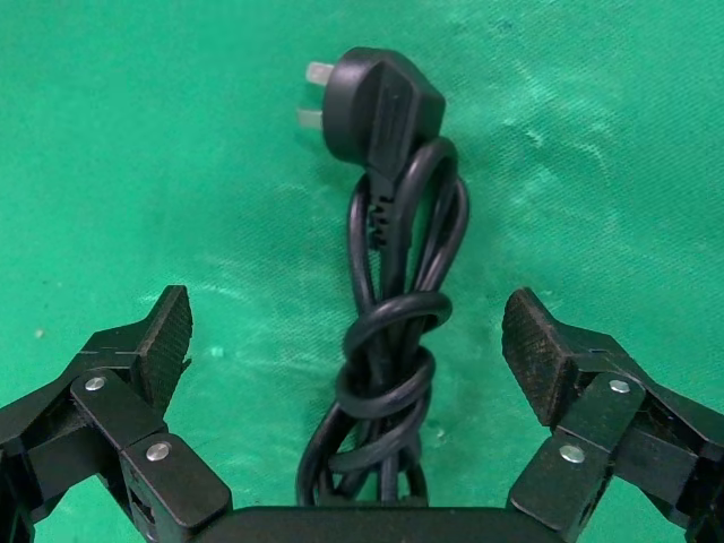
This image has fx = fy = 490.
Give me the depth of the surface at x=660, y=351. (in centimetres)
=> 17.7 centimetres
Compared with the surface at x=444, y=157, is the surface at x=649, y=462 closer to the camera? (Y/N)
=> Y
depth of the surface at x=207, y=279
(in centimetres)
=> 17.5 centimetres
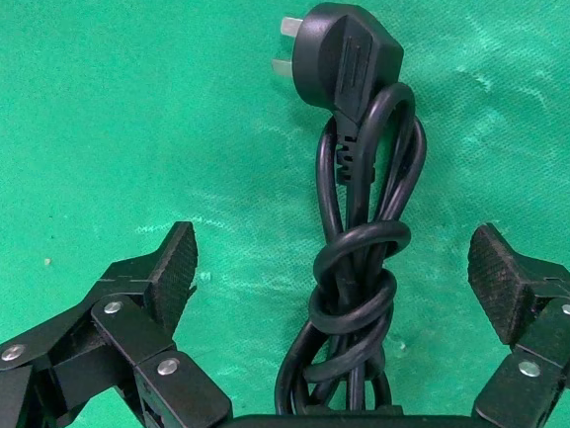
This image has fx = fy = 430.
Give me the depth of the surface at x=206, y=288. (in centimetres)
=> 18.6 centimetres
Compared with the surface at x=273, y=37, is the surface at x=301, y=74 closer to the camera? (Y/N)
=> Y
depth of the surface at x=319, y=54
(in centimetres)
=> 12.8 centimetres
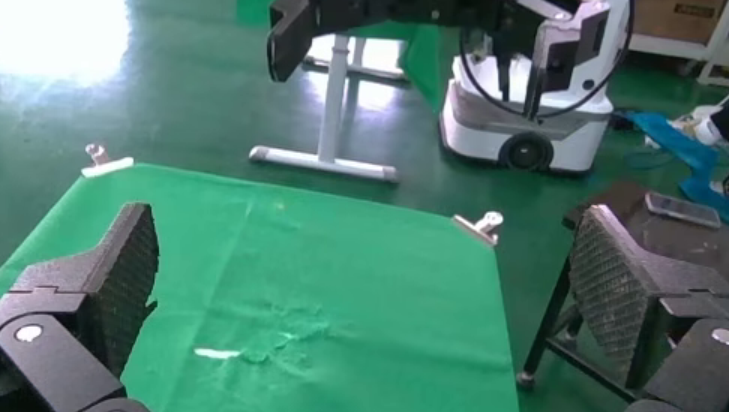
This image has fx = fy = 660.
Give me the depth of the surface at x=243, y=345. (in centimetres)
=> 67.4 centimetres
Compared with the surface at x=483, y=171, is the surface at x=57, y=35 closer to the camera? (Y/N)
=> N
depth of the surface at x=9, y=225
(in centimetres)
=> 189.3 centimetres
